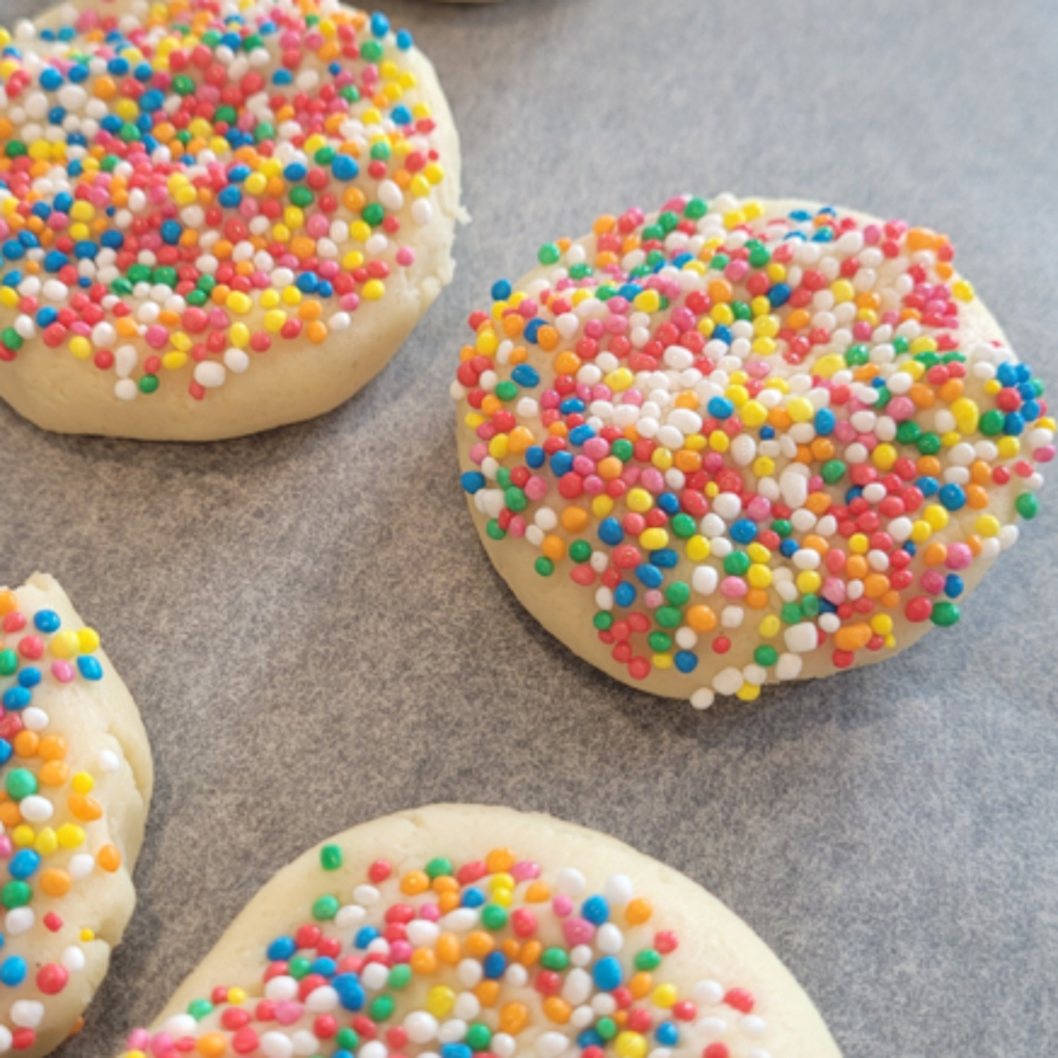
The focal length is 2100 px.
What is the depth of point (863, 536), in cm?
16.1
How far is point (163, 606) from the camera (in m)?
0.17
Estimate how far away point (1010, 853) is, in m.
0.16
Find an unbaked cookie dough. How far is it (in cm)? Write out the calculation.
Location: (746, 444)
Endpoints: (461, 449), (1051, 434)
Apparent size = sqrt((1051 - 461)**2 + (449 - 434)**2) = 590 px
Actual size ~ 4.6 cm
Distance = focal length * actual size / apparent size = 2100 * 4.6 / 590 = 16.4 cm
